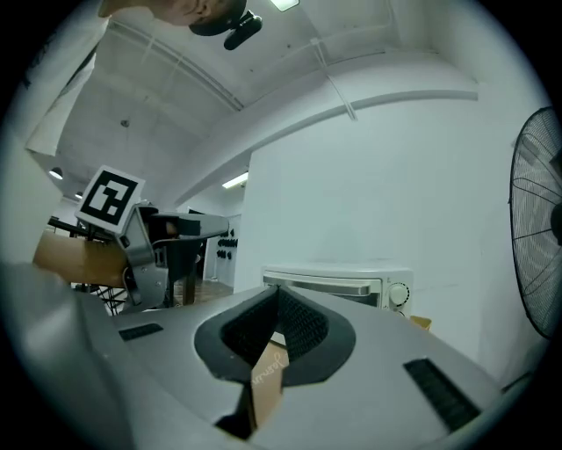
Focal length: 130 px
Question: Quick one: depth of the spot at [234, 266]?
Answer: I'd say 3.552 m.

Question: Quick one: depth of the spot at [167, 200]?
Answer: I'd say 3.065 m.

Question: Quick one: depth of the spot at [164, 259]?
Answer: I'd say 0.122 m.

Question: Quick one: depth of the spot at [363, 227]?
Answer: I'd say 0.600 m.

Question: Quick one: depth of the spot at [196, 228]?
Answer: I'd say 0.155 m.

